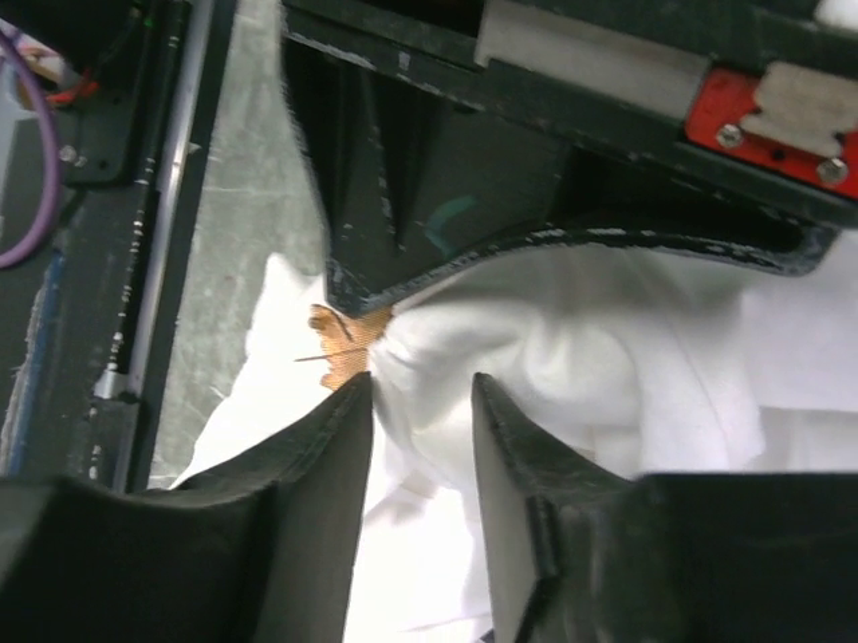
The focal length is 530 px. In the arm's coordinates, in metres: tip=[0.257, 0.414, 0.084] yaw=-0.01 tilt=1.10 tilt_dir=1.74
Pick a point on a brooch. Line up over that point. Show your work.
Brooch: at (342, 350)
Spot straight below the gripper: (420, 383)
Error right in the picture ≈ -0.030 m
Error up in the picture ≈ 0.011 m
Picture right, in the arm's axes = (cos(yaw), sin(yaw)) = (cos(-0.01), sin(-0.01)) = (1.000, -0.010)
Picture up, in the arm's axes = (-sin(yaw), cos(yaw)) = (0.010, 1.000)
Move = error right × picture right + error up × picture up = -0.030 × (1.000, -0.010) + 0.011 × (0.010, 1.000) = (-0.030, 0.011) m
New position = tip + move = (0.257, 0.414) + (-0.030, 0.011) = (0.227, 0.425) m
Distance to move = √((-0.030)² + 0.011²) = 0.032 m
Already lined up (within 0.02 m)? 0.032 ≥ 0.02, so no
